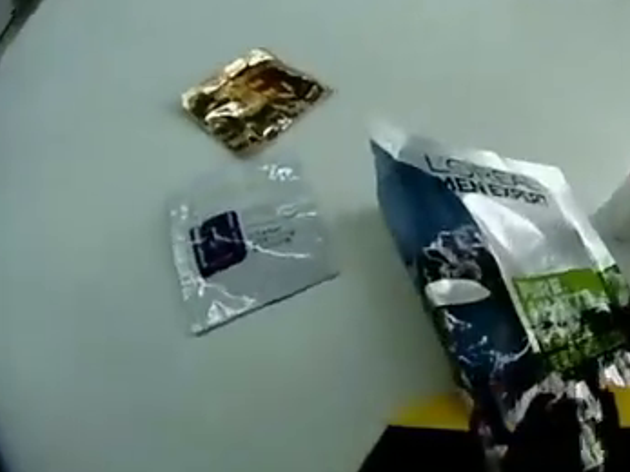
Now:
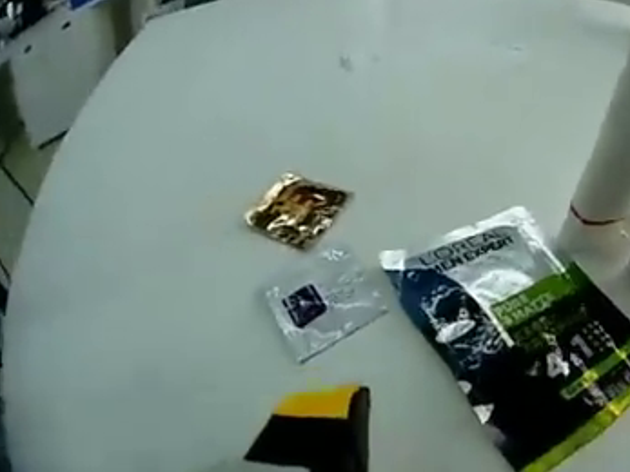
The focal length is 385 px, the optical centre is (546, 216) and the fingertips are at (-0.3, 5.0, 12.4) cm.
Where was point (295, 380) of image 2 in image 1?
[183, 359]
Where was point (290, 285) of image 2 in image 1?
[208, 206]
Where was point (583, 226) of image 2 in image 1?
out of view
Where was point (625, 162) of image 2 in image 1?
out of view
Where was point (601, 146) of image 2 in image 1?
out of view
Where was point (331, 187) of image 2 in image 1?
[307, 77]
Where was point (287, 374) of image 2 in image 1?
[174, 348]
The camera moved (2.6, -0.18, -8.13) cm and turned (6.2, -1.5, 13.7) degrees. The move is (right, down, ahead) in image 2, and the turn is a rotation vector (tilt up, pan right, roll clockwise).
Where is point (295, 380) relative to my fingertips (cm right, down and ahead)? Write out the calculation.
In image 1: (183, 359)
Lens distortion: too large to triangulate
Depth by eye ≈ 15.6 cm
Right of the camera ≈ -13.2 cm
Down from the camera ≈ 8.6 cm
From the fingertips = (right, down, depth) − fingertips = (-13.2, 8.6, 15.6) − (-0.3, 5.0, 12.4) = (-12.9, 3.6, 3.2) cm
Between the fingers? no
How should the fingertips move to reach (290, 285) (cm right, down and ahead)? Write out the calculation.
In image 1: (208, 206)
Lens distortion: too large to triangulate
Depth by eye ≈ 19.4 cm
Right of the camera ≈ -15.6 cm
Down from the camera ≈ 4.2 cm
From the fingertips = (right, down, depth) − fingertips = (-15.6, 4.2, 19.4) − (-0.3, 5.0, 12.4) = (-15.3, -0.8, 7.0) cm
Between the fingers? no
